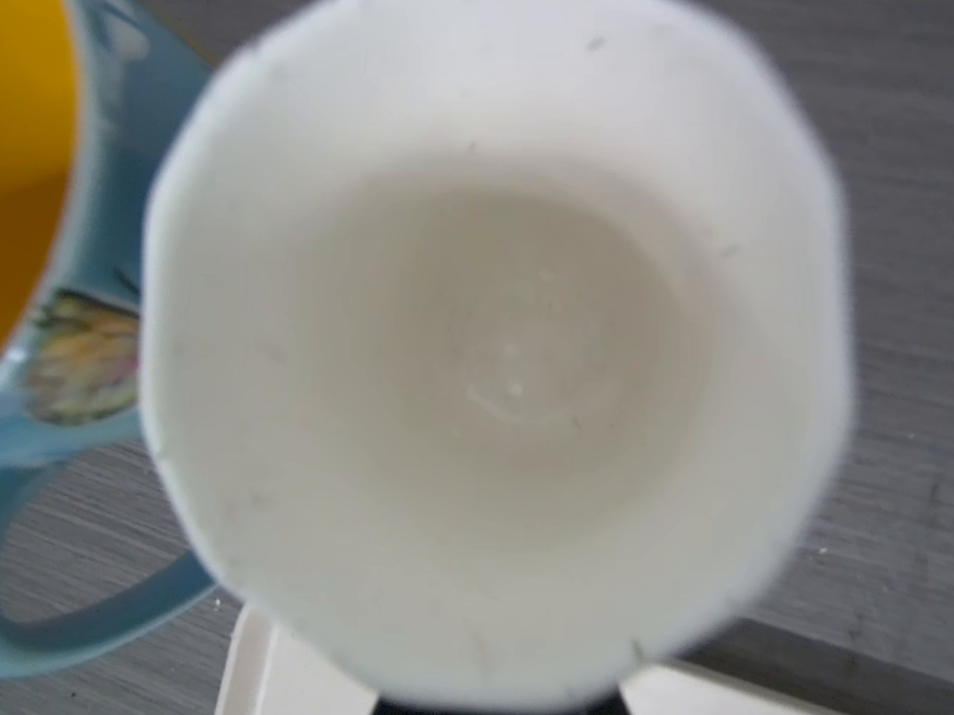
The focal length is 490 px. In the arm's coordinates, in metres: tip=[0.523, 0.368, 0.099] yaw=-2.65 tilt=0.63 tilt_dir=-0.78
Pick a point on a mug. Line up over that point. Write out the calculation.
Mug: pixel (12, 102)
Going straight down, the gripper lands at: (555, 524)
Offset right in the image ~ -0.105 m
Offset up in the image ~ 0.098 m
Image right, in the arm's axes = (cos(yaw), sin(yaw)) = (cos(-2.65), sin(-2.65)) = (-0.882, -0.472)
Image up, in the arm's axes = (-sin(yaw), cos(yaw)) = (0.472, -0.882)
Move = offset right * image right + offset up * image up = -0.105 * (-0.882, -0.472) + 0.098 * (0.472, -0.882) = (0.139, -0.037) m
Goal = tip + move = (0.523, 0.368) + (0.139, -0.037) = (0.662, 0.331) m
Length of the move = sqrt(0.139**2 + (-0.037)**2) = 0.144 m
Lined up before moving (within 0.02 m)? 0.144 >= 0.02, so no
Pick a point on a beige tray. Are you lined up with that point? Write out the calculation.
Beige tray: pixel (293, 710)
Going straight down, the gripper lands at: (555, 524)
Offset right in the image ~ -0.091 m
Offset up in the image ~ -0.062 m
Image right, in the arm's axes = (cos(yaw), sin(yaw)) = (cos(-2.65), sin(-2.65)) = (-0.882, -0.472)
Image up, in the arm's axes = (-sin(yaw), cos(yaw)) = (0.472, -0.882)
Move = offset right * image right + offset up * image up = -0.091 * (-0.882, -0.472) + (-0.062) * (0.472, -0.882) = (0.051, 0.098) m
Goal = tip + move = (0.523, 0.368) + (0.051, 0.098) = (0.574, 0.466) m
Length of the move = sqrt(0.051**2 + 0.098**2) = 0.110 m
Lined up (within 0.02 m)? 0.110 >= 0.02, so no
